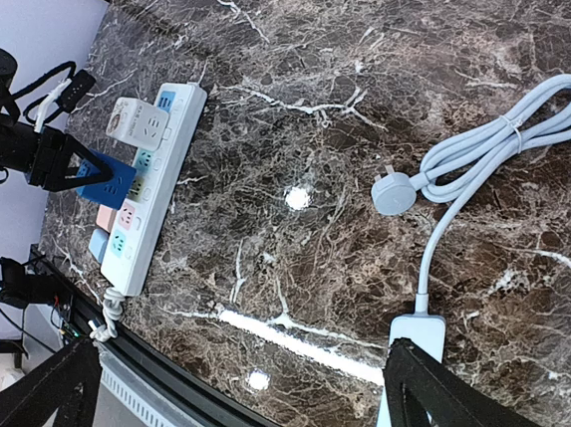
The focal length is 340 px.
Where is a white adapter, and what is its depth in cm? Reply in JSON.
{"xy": [138, 123], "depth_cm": 40.5}
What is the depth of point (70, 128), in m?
0.739
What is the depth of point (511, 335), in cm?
19.2
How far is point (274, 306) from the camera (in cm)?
32.9
